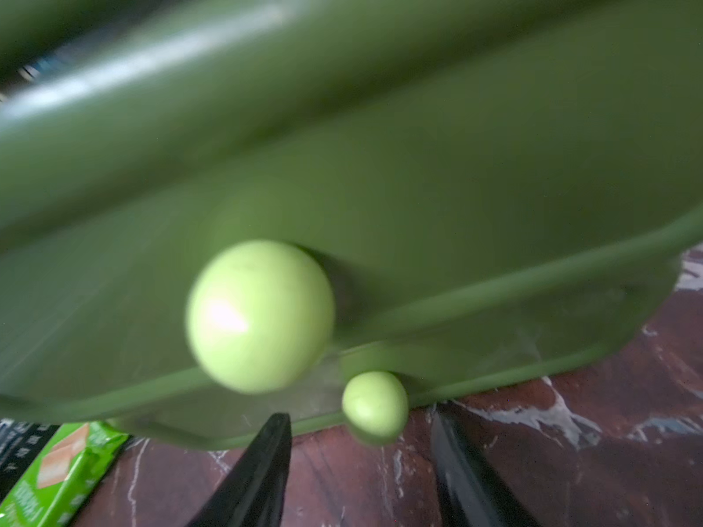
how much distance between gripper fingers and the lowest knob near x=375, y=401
Approximately 12 mm.
